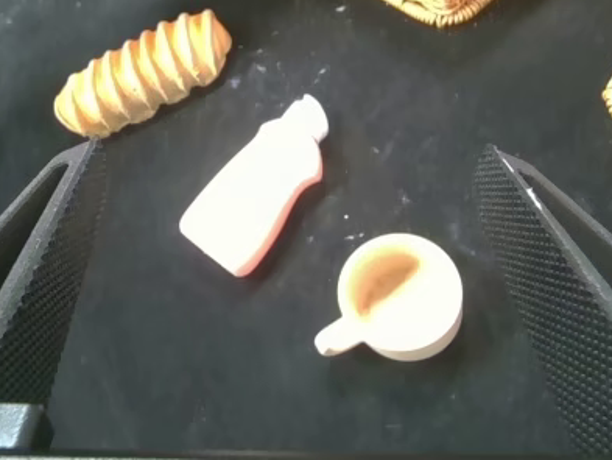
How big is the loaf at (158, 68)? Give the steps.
Real size ≈ 14.6 cm
Edge pixels: (60, 122), (227, 31)
Apparent size = √((227 − 60)² + (122 − 31)²) = 190 px
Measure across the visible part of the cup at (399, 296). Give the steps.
Real size ≈ 5.7 cm
Edge pixels: (337, 292), (462, 301)
Apparent size = √((462 − 337)² + (301 − 292)²) = 125 px
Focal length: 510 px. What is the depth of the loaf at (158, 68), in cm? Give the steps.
Depth = focal length × real size ÷ apparent size = 510 × 14.6 ÷ 190 = 39.2 cm
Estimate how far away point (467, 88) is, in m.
0.307
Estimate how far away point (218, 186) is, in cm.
31.0
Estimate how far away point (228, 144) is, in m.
0.357
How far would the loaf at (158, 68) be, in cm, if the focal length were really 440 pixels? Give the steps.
Depth = focal length × real size ÷ apparent size = 440 × 14.6 ÷ 190 = 33.8 cm
